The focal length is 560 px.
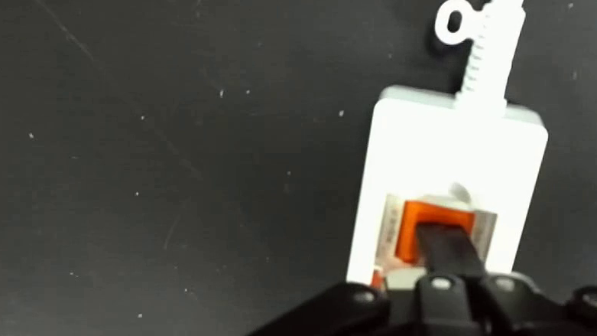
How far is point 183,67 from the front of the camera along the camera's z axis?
21.5 centimetres

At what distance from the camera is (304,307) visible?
115 millimetres

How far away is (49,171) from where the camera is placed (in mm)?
243

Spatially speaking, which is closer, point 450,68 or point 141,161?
point 450,68

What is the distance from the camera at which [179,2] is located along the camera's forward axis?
0.684 feet

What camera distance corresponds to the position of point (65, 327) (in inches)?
10.42

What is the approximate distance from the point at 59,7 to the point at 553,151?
0.187m

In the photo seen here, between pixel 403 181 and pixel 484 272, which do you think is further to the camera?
pixel 403 181

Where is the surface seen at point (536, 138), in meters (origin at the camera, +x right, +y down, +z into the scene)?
(0.071, -0.009, 0.163)

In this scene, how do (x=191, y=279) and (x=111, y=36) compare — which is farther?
(x=191, y=279)

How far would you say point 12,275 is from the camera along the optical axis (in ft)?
0.864

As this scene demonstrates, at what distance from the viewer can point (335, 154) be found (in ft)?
0.683

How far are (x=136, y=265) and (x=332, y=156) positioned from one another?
101mm

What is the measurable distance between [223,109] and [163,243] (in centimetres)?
6.5

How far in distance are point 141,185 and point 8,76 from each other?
0.222 feet

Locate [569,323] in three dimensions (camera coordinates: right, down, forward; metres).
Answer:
(0.051, 0.029, 0.100)

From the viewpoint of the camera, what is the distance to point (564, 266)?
0.196 m
